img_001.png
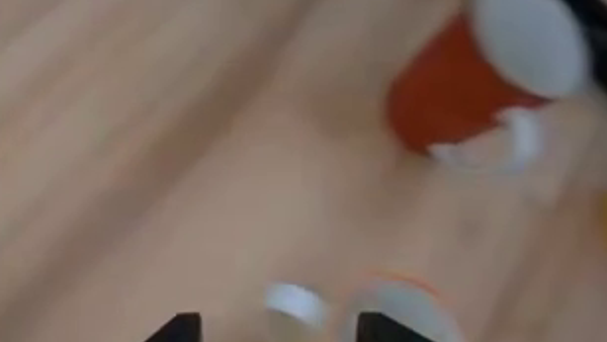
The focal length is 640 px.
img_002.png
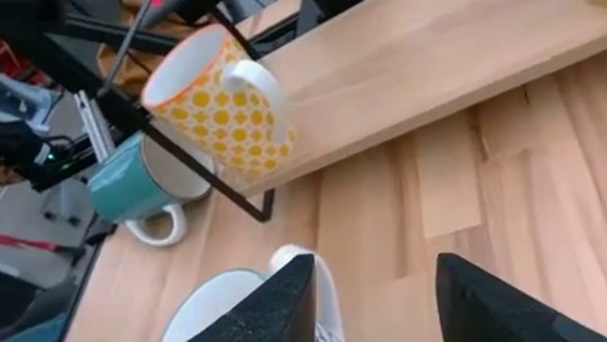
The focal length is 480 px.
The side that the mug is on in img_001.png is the right.
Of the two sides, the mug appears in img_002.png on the left.
